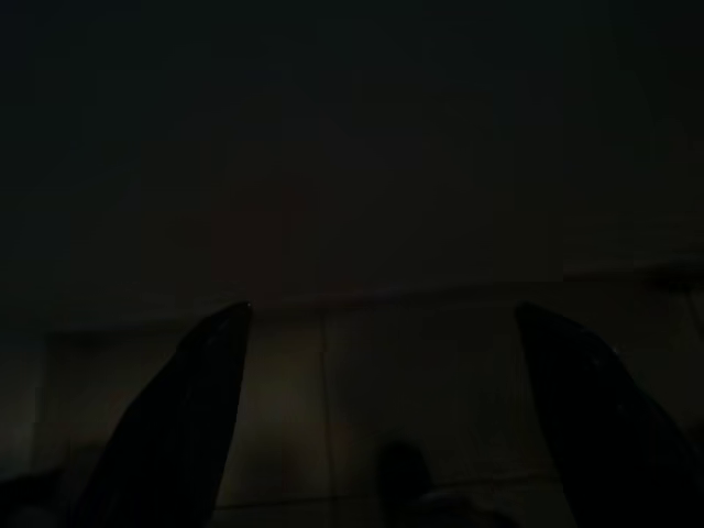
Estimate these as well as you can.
From the lens, the spot at pixel (x=341, y=439) is about 60.7 cm away.
The direct distance between the spot at pixel (x=341, y=439) and the spot at pixel (x=37, y=442) works out to 43.8 cm.
The distance between the lens and the spot at pixel (x=37, y=442) is 62.6 cm.
